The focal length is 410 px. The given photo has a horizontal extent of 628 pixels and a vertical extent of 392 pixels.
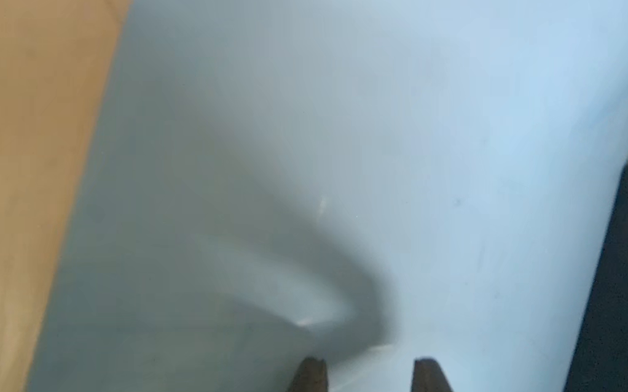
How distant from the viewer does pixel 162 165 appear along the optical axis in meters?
0.082

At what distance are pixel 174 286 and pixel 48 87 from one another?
40mm

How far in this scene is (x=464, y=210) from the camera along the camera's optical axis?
4.00 inches

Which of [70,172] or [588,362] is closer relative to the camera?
[70,172]

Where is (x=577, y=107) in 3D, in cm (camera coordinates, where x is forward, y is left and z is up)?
(10.5, -7.5, 2.3)

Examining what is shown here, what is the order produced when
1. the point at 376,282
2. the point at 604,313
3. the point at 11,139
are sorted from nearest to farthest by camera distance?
the point at 11,139 < the point at 376,282 < the point at 604,313

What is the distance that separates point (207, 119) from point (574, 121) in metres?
0.097

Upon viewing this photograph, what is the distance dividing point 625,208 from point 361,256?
9.0 centimetres

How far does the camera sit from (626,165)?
0.118 m

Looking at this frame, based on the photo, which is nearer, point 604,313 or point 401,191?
point 401,191

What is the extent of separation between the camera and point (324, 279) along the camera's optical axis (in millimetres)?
96

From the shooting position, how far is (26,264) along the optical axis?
0.081m

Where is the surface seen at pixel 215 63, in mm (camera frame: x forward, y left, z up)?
(79, 18, 24)

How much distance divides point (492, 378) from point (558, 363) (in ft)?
0.093

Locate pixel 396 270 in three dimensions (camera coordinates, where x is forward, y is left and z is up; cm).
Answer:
(10.1, -2.1, -1.7)

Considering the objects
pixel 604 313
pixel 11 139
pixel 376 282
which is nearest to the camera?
pixel 11 139

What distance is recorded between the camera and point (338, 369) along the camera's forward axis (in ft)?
0.336

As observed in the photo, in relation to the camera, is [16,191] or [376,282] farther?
[376,282]

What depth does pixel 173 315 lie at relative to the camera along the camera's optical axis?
0.288ft

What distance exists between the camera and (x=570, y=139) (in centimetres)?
10.7

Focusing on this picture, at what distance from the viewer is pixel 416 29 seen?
3.29 inches

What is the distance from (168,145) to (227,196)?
0.014 metres

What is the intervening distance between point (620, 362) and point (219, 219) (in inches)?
4.85
